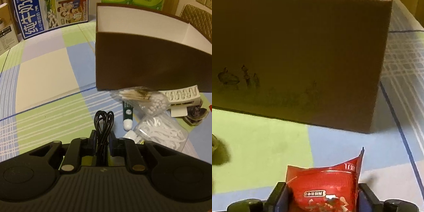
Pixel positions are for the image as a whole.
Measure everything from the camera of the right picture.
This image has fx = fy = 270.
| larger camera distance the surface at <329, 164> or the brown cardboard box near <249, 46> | the surface at <329, 164> |
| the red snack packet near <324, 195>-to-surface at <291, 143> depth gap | 8.7 cm |
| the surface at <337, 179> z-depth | 13.4 cm |
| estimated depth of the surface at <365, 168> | 20.0 cm |
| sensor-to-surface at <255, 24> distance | 16.2 cm |
